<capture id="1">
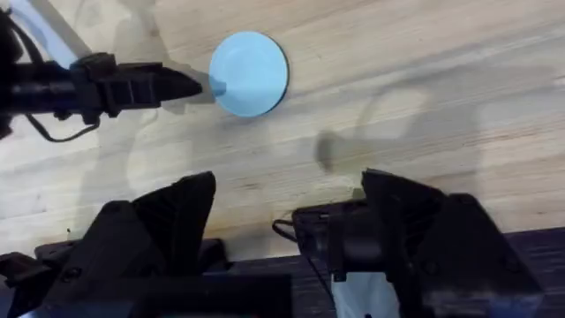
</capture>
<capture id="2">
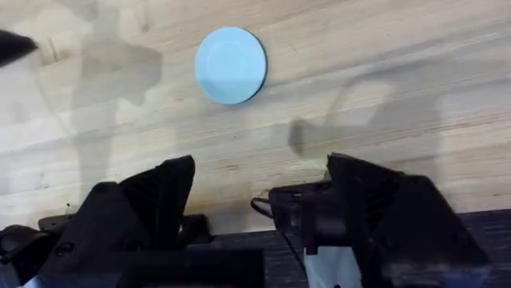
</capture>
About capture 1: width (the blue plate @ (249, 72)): 0.117 meters
